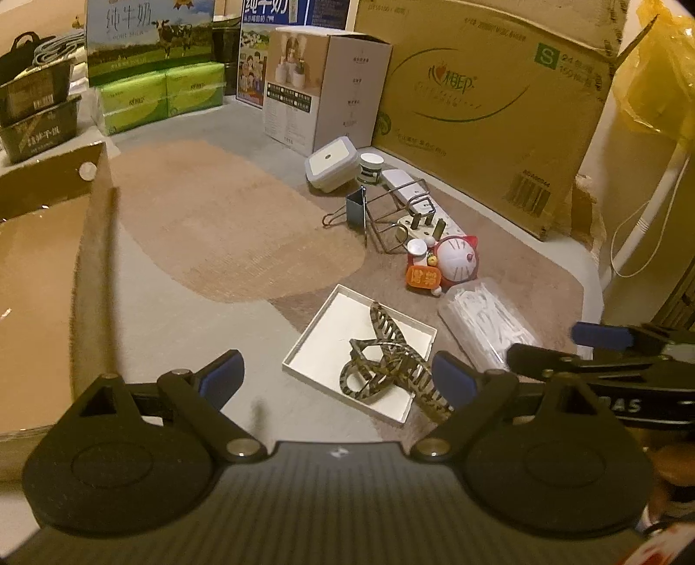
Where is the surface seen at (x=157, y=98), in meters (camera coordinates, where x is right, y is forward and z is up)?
(-0.340, 0.470, 0.331)

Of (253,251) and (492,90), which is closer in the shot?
(253,251)

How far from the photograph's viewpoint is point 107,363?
0.168 m

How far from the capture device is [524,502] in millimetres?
38

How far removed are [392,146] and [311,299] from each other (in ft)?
1.131

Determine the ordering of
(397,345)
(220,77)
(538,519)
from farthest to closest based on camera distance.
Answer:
(220,77) → (397,345) → (538,519)

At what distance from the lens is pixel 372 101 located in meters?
0.448

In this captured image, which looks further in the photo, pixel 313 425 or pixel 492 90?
pixel 492 90

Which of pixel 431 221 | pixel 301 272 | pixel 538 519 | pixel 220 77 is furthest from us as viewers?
pixel 220 77

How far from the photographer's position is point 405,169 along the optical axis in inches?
18.38

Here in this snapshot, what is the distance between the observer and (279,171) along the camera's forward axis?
0.400 metres

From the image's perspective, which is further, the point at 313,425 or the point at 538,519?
the point at 313,425

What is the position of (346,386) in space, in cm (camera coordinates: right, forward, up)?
(0.5, 20.1, -7.2)

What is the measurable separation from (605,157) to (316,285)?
97.9 cm

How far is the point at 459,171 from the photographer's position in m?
0.432

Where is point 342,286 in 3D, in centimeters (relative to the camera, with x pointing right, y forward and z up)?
(0.2, 26.2, -0.9)

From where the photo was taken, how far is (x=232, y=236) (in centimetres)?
29.5

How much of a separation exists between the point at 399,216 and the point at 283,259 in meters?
0.154

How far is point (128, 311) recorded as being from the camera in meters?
0.213

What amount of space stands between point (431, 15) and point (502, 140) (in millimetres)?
205

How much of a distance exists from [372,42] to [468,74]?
14.0cm

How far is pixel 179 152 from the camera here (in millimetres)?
409

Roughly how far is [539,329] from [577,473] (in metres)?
0.272
